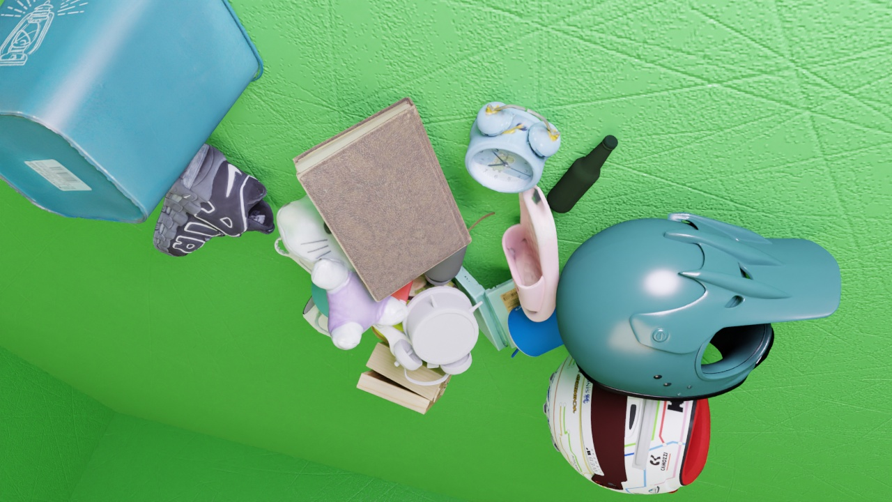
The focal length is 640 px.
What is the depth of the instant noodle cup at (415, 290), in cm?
102.5
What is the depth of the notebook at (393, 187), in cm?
73.6
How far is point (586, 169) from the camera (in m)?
0.67
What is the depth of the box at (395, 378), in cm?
114.7
